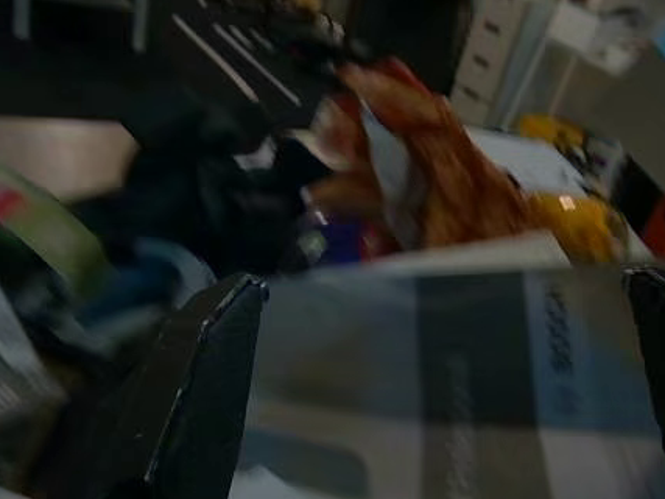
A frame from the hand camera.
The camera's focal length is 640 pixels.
proximity winner the point at (226, 317) vs the point at (122, 498)	The point at (122, 498)
camera range to the point at (172, 462)	7 cm
the point at (151, 437) camera distance	7 cm
the point at (158, 460) → the point at (189, 320) length	2 cm
depth of the point at (189, 320)	8 cm
the point at (158, 460) camera distance	7 cm
